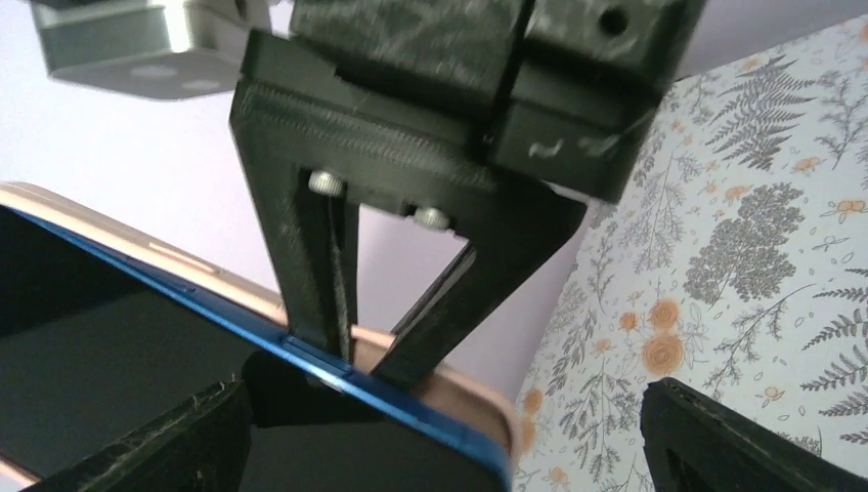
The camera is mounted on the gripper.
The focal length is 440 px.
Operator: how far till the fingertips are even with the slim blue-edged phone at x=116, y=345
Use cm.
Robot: 1.3 centimeters
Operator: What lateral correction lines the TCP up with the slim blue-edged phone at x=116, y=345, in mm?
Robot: left: 79 millimeters
